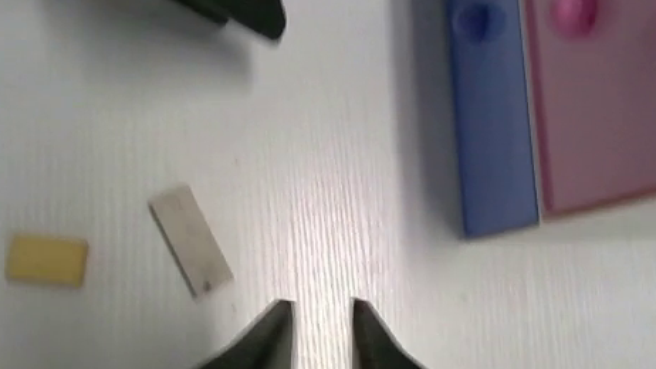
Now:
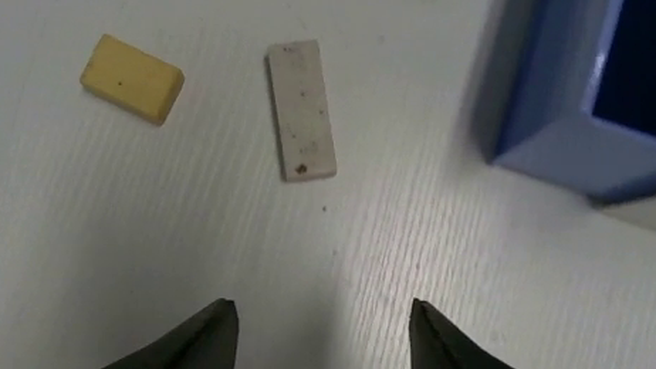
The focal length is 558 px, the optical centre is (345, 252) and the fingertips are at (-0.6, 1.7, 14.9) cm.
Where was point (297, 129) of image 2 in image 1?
[193, 256]
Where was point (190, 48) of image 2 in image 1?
[86, 218]
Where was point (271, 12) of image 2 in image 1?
[142, 168]
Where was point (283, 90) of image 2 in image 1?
[172, 229]
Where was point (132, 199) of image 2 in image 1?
[74, 343]
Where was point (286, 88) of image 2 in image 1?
[174, 228]
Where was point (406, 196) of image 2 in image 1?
[293, 276]
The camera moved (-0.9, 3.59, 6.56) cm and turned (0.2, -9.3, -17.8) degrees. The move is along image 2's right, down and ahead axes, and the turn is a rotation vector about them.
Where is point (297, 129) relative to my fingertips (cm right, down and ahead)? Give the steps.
Same point in image 1: (193, 256)
Lens distortion: small
Corrected for the turn = (193, 256) rotated by (-0.2, 9.3, 17.8) degrees = (291, 226)
Disparity in y = 226 - 129 = 97 px
Pixels from centre = 226 - 252 = -26 px
Depth = (focal length · move down - pixels from centre · move ahead) / disparity = (558 · 3.59 - (-26) · 6.56) / 97 = (2003.22 - (-170.56)) / 97 = 2173.78 / 97 = 22.4 cm
Right of the camera = (x - centre x) · depth / focal length = (297 - 345) · 22.4 / 558 = -1.9 cm
Down from the camera = (y - centre y) · depth / focal length = (129 - 252) · 22.4 / 558 = -4.9 cm
From the fingertips = (right, down, depth) - fingertips = (-1.9, -4.9, 22.4) - (-0.6, 1.7, 14.9) = (-1.3, -6.6, 7.5) cm
Between the fingers? no
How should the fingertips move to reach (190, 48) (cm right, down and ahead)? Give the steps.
Same point in image 1: (86, 218)
Lens distortion: small
Corrected for the turn = (86, 218) rotated by (-0.2, 9.3, 17.8) degrees = (209, 162)
Disparity in y = 162 - 48 = 114 px
Pixels from centre = 162 - 252 = -90 px
Depth = (focal length · move down - pixels from centre · move ahead) / disparity = (558 · 3.59 - (-90) · 6.56) / 114 = (2003.22 - (-590.4)) / 114 = 2593.62 / 114 = 22.8 cm
Right of the camera = (x - centre x) · depth / focal length = (190 - 345) · 22.8 / 558 = -6.3 cm
Down from the camera = (y - centre y) · depth / focal length = (48 - 252) · 22.8 / 558 = -8.3 cm
From the fingertips = (right, down, depth) - fingertips = (-6.3, -8.3, 22.8) - (-0.6, 1.7, 14.9) = (-5.7, -10.0, 7.9) cm
Between the fingers? no
